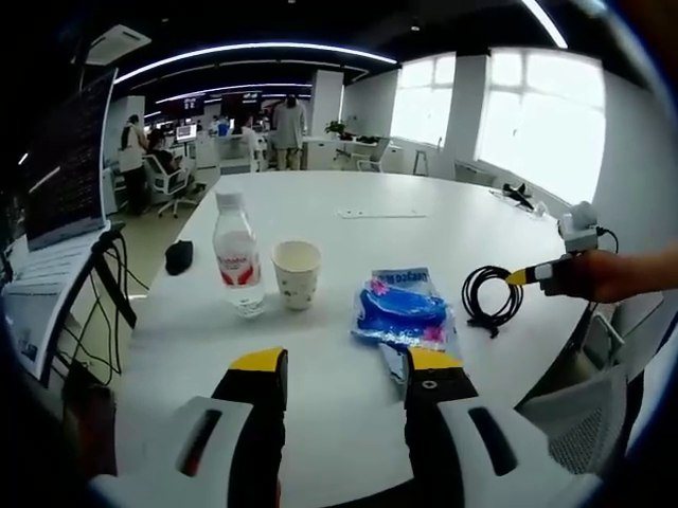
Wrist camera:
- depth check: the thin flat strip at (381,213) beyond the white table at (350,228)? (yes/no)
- Yes.
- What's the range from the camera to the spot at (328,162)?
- Approx. 318.9 cm.
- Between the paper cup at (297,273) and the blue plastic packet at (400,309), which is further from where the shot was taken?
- The blue plastic packet.
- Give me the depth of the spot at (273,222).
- Approx. 54.8 cm.
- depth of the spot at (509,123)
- Approx. 191.9 cm.
